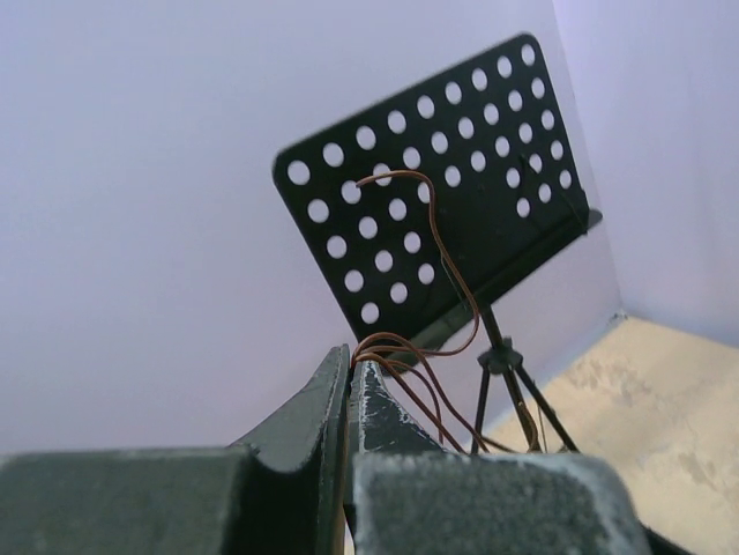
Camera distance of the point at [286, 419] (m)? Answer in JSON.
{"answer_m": 0.087}
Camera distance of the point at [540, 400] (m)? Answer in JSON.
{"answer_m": 0.661}
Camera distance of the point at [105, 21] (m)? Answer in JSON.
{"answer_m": 0.557}
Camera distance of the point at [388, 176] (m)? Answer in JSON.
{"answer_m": 0.502}
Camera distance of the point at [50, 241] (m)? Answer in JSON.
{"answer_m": 0.585}
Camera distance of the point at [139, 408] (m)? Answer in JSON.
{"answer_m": 0.677}
